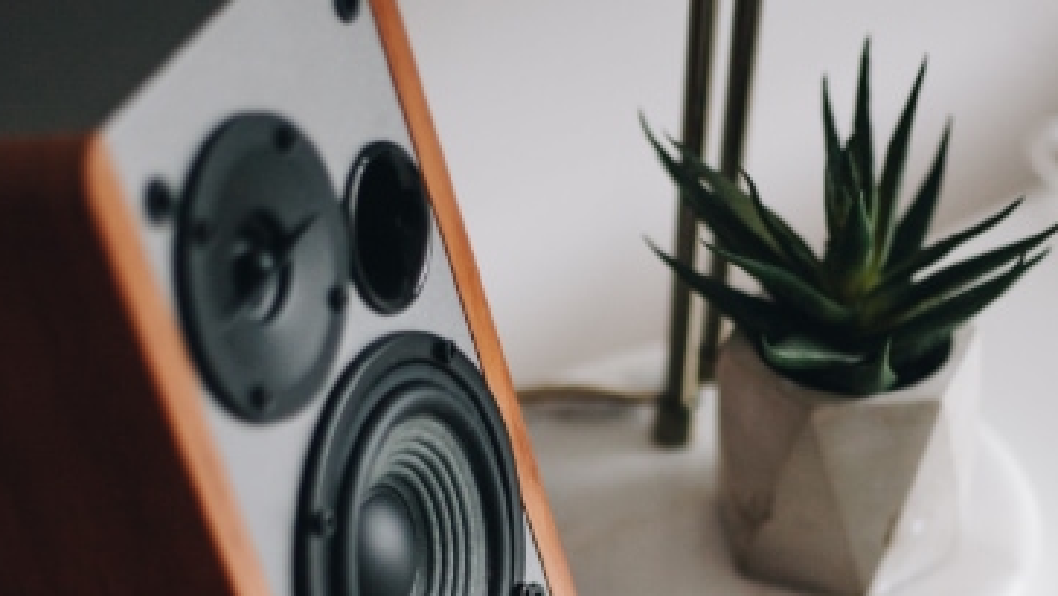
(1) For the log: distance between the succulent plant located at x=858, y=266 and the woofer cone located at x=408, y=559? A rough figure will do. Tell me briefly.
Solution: About 18 cm apart.
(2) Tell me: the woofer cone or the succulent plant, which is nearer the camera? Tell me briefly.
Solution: The woofer cone is closest.
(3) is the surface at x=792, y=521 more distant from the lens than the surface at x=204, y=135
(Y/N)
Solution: Y
